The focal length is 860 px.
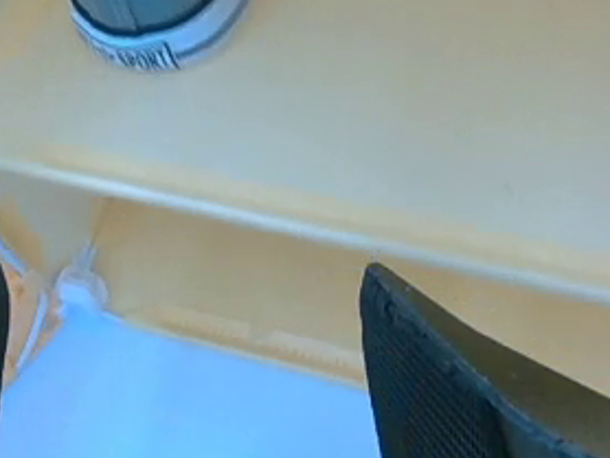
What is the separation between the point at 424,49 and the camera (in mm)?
289

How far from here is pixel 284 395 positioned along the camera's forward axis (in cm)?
40.7

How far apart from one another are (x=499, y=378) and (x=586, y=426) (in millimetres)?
15

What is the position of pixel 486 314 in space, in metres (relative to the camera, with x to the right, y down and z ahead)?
(0.081, 0.038, 0.411)

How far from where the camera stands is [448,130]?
0.273 meters

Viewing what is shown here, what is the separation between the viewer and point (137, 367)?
420 mm

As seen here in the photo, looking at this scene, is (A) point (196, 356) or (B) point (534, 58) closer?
(B) point (534, 58)

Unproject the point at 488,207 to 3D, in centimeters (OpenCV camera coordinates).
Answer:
(5.3, -0.7, 26.0)

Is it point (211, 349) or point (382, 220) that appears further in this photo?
point (211, 349)

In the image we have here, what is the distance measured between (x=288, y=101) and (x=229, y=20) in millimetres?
36

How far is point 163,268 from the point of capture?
1.448 ft

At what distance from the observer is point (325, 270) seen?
431 mm

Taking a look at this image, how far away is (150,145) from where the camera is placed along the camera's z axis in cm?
28.1

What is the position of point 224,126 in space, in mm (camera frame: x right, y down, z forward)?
(-27, -34, 282)

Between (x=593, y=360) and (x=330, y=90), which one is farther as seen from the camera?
(x=593, y=360)

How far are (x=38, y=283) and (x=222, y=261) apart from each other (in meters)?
0.094

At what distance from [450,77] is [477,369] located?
7.64 inches

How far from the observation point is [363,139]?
27.5 centimetres

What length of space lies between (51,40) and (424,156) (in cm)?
14.4

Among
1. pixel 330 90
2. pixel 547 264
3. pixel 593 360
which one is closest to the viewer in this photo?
pixel 547 264

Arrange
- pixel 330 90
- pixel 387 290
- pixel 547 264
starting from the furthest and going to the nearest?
pixel 330 90 → pixel 547 264 → pixel 387 290

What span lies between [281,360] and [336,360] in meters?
0.026

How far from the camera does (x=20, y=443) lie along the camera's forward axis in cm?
40.7
